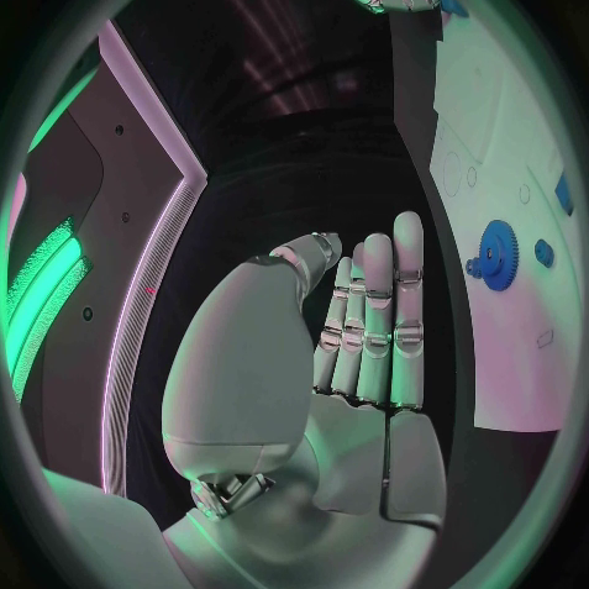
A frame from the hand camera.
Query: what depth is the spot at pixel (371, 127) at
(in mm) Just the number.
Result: 929
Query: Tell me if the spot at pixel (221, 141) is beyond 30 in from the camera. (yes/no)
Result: yes
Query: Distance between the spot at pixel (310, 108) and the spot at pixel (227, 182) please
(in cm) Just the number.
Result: 85.5
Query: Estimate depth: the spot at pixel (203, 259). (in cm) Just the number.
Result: 107.3
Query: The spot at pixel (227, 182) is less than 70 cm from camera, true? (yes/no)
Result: no
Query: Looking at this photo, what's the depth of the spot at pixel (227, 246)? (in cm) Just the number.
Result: 102.4
